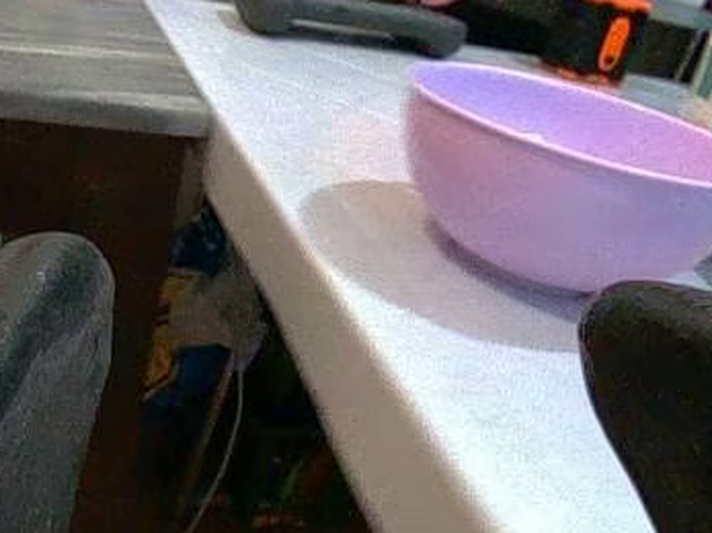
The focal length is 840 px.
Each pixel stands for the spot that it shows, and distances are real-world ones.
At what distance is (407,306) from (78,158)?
0.740 feet

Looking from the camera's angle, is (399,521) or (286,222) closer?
(399,521)

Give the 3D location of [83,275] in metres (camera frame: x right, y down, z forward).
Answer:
(-0.030, 0.001, 0.089)

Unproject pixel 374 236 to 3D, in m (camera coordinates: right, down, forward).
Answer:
(0.007, -0.012, 0.338)

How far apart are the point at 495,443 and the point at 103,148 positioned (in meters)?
0.284

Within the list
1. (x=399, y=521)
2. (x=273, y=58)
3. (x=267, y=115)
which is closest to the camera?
(x=399, y=521)

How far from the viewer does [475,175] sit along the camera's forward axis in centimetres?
29.2

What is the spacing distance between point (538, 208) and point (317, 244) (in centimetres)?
8.5

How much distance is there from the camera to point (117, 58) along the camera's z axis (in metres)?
0.478

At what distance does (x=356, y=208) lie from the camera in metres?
0.362

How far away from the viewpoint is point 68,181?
1.431 ft

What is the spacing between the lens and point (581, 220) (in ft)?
0.916

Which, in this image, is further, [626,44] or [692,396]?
[626,44]

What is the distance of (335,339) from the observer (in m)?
0.282

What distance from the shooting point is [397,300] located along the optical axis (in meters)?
0.294

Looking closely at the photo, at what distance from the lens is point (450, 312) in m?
0.294

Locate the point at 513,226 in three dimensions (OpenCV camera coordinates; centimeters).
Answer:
(5.5, -1.4, 29.4)

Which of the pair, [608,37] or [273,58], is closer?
[273,58]

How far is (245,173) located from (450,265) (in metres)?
0.112

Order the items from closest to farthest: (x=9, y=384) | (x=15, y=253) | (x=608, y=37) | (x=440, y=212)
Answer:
(x=9, y=384) → (x=15, y=253) → (x=440, y=212) → (x=608, y=37)

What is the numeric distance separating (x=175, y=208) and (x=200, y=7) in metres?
0.298

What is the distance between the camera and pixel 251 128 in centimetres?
43.0

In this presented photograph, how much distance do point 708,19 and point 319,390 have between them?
82.9cm
